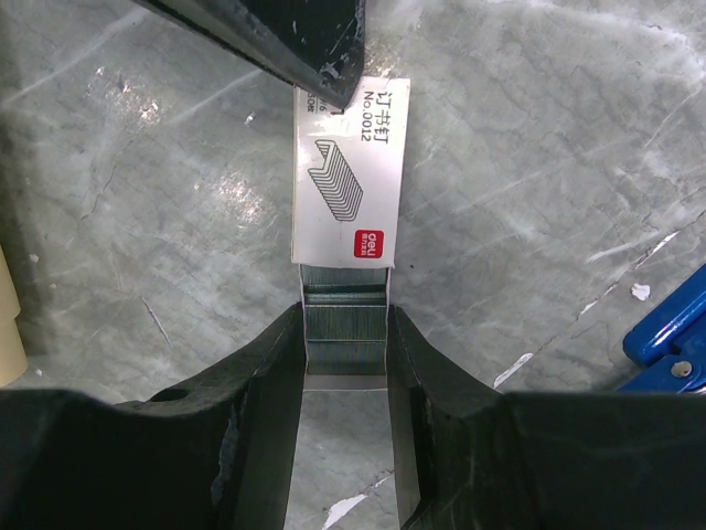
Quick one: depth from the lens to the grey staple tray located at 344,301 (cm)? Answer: ~14.6 centimeters
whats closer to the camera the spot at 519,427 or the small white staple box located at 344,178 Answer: the spot at 519,427
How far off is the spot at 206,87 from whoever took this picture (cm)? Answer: ~13.3 centimeters
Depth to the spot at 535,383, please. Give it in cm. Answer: ~15.8 centimeters
